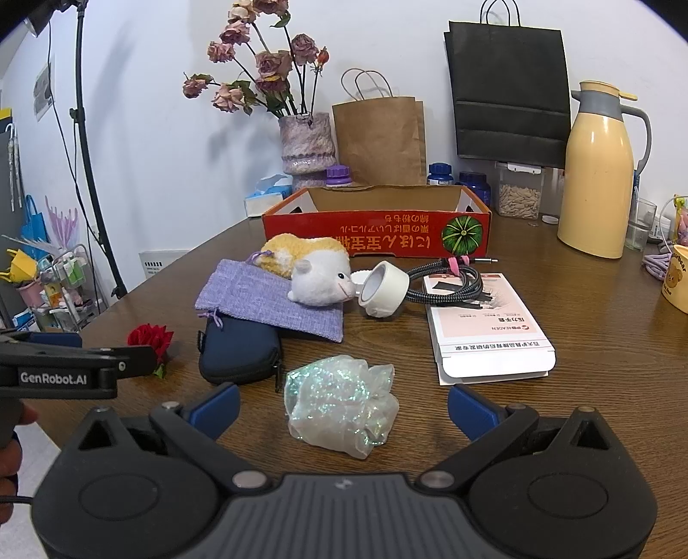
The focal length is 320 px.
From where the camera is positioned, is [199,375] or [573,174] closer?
[199,375]

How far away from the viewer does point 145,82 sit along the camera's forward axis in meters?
0.766

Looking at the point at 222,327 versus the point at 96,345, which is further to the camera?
the point at 96,345

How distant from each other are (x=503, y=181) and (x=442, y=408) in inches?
22.68

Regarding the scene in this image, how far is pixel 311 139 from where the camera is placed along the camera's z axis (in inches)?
25.82

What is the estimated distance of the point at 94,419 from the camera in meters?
0.064

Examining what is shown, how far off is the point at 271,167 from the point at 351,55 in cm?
39.3

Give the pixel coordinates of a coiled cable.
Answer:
[452,282]

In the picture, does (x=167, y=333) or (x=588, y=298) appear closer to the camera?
(x=167, y=333)

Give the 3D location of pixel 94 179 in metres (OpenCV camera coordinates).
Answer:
(-1.176, -0.616, 1.063)

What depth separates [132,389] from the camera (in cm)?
25.0

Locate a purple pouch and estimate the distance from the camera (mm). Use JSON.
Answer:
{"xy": [267, 297], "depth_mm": 303}

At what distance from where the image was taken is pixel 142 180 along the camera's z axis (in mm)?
995

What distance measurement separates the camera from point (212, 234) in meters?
1.031

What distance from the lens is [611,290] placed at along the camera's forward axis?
32.8 cm

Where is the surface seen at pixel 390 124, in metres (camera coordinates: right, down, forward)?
(0.102, -0.416, 0.626)

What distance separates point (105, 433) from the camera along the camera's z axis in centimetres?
6.5

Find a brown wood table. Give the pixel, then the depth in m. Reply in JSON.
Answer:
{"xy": [581, 344], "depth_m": 0.249}

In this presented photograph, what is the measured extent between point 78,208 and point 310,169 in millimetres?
1455

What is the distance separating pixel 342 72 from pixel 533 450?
859 mm
